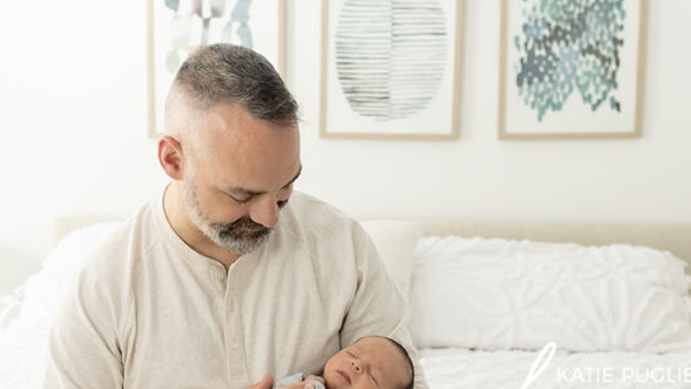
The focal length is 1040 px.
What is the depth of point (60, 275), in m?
2.949
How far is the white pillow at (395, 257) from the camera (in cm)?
289.8
